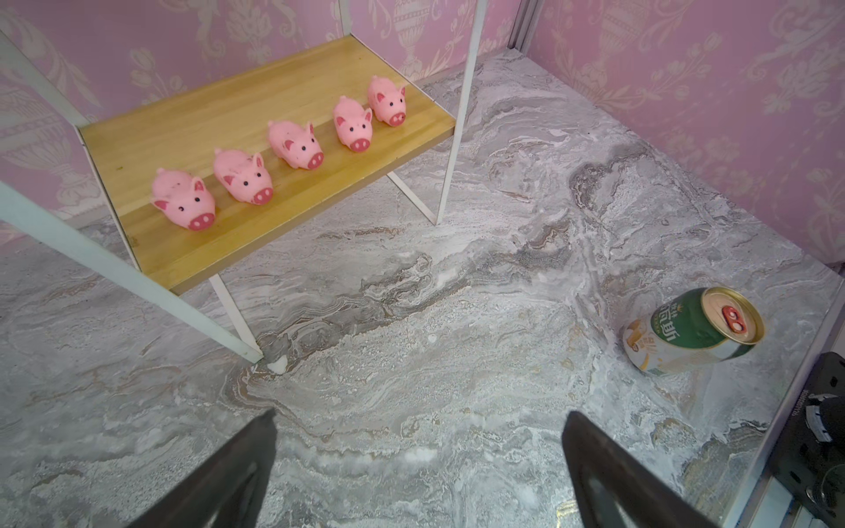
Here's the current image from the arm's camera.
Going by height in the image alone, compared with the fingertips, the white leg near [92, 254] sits higher.
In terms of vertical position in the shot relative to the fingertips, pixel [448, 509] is further down.
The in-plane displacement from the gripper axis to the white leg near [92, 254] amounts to 17.0 cm left and 2.1 cm up.
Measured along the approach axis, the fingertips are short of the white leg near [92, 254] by 7.6 cm.
